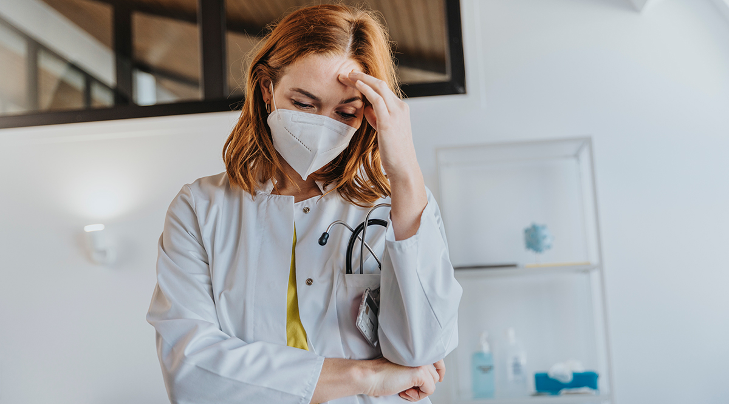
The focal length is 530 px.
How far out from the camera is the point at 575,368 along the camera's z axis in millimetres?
2098

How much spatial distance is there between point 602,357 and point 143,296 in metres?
2.08

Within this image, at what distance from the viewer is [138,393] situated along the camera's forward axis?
2434 mm

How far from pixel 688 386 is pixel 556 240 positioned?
81 centimetres

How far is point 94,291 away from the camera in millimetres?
2535

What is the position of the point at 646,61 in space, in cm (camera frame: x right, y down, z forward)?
(128, -64, 242)

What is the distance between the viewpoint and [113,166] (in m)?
2.62

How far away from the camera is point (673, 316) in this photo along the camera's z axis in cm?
229

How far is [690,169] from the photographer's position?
235cm

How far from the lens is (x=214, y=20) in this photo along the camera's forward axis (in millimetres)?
2777

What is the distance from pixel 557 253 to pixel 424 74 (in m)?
1.05

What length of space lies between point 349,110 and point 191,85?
72.4 inches

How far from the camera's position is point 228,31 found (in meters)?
2.79

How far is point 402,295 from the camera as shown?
1.00m

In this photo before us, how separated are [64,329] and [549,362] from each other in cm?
224

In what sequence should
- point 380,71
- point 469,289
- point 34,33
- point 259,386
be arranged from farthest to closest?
point 34,33
point 469,289
point 380,71
point 259,386

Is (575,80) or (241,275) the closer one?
(241,275)

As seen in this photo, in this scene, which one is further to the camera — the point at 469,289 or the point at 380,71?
the point at 469,289

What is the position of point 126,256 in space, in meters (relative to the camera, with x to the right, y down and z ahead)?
(-1.14, 0.26, 2.55)

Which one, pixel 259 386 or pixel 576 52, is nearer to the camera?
pixel 259 386

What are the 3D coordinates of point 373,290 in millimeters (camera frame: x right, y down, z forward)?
(18, 184, 1105)

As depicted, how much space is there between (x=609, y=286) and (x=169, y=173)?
6.88 ft

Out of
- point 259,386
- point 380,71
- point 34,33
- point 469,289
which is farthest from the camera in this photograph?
point 34,33
